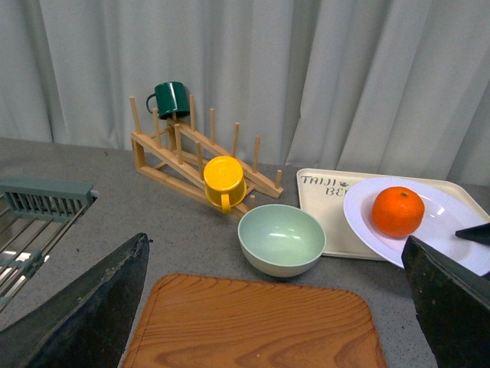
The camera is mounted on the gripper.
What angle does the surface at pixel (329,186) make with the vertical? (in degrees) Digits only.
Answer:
89
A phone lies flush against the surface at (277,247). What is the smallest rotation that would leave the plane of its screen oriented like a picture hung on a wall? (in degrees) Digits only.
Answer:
86
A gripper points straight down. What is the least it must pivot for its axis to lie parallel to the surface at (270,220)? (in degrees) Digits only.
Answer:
29
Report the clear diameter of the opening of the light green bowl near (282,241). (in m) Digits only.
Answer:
0.13
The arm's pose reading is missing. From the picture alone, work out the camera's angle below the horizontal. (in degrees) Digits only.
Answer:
33
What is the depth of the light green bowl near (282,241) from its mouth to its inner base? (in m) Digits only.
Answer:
0.05
